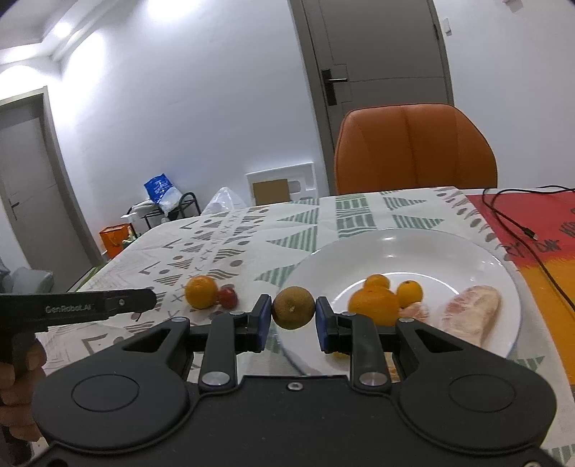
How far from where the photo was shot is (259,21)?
1.292 metres

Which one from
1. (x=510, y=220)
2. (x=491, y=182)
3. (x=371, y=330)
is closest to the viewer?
(x=371, y=330)

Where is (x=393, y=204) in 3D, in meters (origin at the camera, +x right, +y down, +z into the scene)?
(0.167, -0.055, 0.432)

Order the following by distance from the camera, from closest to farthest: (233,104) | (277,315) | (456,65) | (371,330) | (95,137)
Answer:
(371,330)
(277,315)
(456,65)
(233,104)
(95,137)

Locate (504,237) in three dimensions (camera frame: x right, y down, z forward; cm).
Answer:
(29.0, 0.1, 29.0)

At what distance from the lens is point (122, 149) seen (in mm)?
1871

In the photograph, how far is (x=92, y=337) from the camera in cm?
26.6

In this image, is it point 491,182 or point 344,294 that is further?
point 491,182

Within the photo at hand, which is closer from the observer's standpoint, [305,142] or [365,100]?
[365,100]

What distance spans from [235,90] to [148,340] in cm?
181.7

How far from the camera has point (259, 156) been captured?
175.2cm

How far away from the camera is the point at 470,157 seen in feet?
2.019

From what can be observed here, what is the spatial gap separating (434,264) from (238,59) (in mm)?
1757

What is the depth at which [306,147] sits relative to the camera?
1671 mm

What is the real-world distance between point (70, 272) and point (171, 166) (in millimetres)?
1608

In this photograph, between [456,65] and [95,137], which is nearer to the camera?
[456,65]

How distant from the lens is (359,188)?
66.7 centimetres

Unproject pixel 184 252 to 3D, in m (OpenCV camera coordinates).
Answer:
(-0.193, 0.026, 0.441)

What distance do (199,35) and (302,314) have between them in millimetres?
2003

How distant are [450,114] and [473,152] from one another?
135mm

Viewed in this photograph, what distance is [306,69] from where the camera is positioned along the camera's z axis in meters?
1.422

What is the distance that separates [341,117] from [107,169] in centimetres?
207.4

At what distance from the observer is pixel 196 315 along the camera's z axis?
288mm
